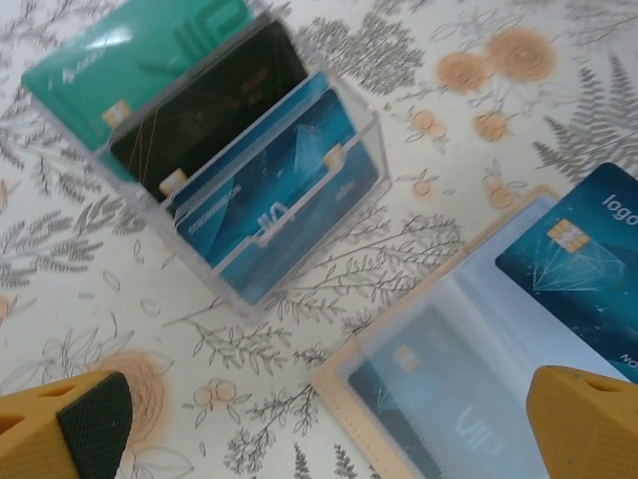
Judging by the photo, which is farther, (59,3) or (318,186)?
(59,3)

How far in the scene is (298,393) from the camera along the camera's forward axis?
19.1 cm

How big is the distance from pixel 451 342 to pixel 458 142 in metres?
0.111

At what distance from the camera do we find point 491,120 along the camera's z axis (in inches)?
9.26

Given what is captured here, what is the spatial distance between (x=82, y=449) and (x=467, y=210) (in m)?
0.195

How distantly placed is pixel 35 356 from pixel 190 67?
0.152m

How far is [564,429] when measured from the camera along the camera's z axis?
3.20 inches

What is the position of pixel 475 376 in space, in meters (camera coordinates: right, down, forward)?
(0.071, 0.062, 0.188)

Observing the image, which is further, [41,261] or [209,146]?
[41,261]

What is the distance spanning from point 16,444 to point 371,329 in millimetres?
152

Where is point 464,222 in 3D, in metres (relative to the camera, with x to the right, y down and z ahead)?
(0.076, -0.009, 0.217)

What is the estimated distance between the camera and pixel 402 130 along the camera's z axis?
0.232 m

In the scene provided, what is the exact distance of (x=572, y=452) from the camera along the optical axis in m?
0.079

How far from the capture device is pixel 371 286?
20.6 cm

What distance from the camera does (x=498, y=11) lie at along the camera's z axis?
259mm

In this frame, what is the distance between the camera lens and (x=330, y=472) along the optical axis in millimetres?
181

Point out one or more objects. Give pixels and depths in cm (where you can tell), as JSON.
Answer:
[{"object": "teal credit card", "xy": [449, 403], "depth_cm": 18.5}, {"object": "blue credit card", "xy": [586, 258], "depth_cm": 14.3}, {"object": "clear box", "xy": [302, 193]}]

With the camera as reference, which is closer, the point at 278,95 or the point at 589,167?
the point at 278,95
